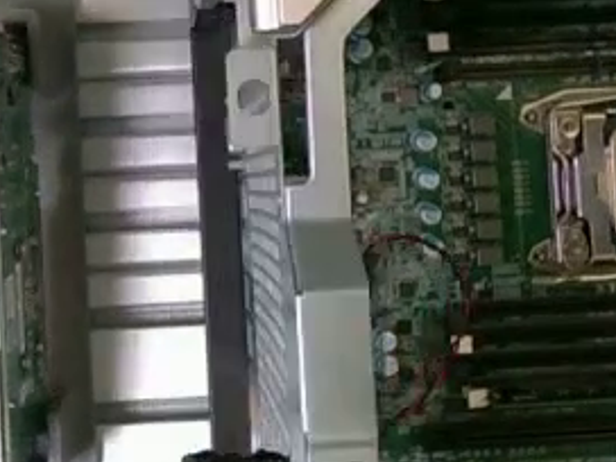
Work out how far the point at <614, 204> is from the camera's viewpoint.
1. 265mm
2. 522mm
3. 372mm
3. 372mm
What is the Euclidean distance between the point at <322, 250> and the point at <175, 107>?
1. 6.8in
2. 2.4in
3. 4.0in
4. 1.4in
1. 6.8in
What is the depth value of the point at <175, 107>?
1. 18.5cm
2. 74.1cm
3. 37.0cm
3. 37.0cm
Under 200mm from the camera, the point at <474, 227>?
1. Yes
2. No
2. No
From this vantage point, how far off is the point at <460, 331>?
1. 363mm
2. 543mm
1. 363mm
